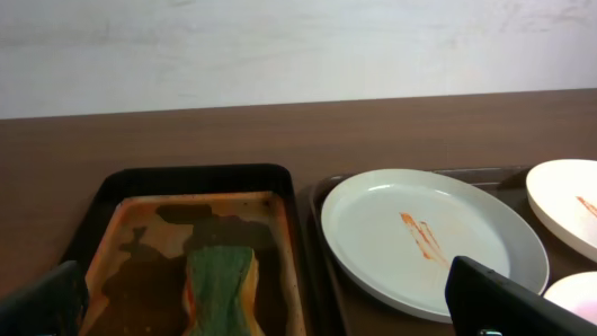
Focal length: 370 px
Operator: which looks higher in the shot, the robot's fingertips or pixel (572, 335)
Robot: the robot's fingertips
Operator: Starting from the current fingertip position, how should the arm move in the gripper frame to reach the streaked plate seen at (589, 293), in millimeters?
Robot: right by 246, then down by 148, then forward by 131
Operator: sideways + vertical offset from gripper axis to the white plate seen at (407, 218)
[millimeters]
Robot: right by 140, then down by 153
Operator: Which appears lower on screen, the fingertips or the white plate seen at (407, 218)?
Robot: the fingertips
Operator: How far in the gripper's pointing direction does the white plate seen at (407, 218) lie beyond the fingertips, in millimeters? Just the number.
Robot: 232
